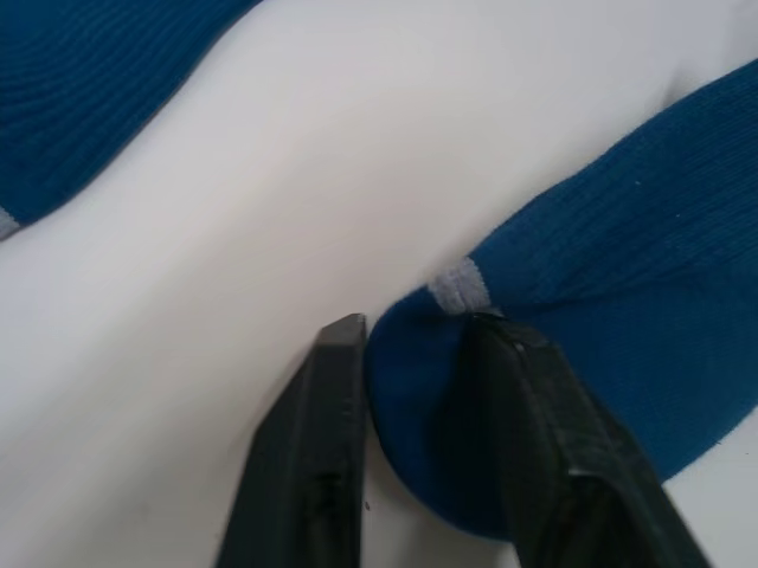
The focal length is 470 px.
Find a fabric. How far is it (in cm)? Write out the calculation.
Pixel: (630, 260)
Opposite edges: (532, 201), (703, 451)
Apparent span = sqrt((703 - 532)^2 + (451 - 201)^2) = 303 px
Actual span: about 6.1 cm
Depth = focal length * actual span / apparent span = 470 * 6.1 / 303 = 9.5 cm
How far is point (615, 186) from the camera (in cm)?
10.2
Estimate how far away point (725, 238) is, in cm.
10.3
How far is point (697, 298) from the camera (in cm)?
10.1
